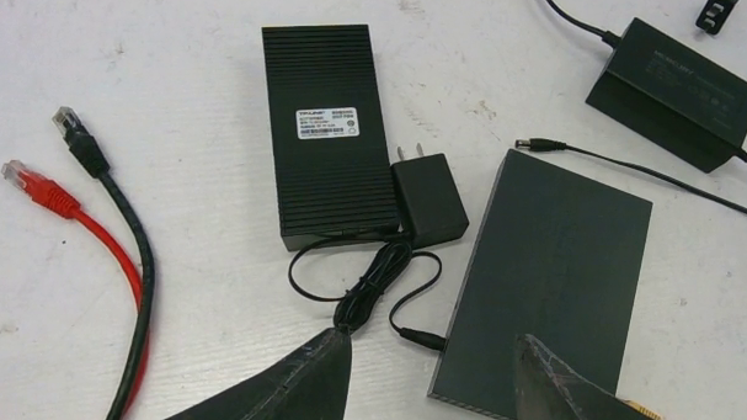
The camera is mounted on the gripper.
camera range to the ribbed black plastic adapter	12.5 inches
gripper advance needed to reach the switch	4.6 inches
the ribbed black plastic adapter left-right relation to gripper	left
hand lateral shift for the switch	right: 2.5 inches
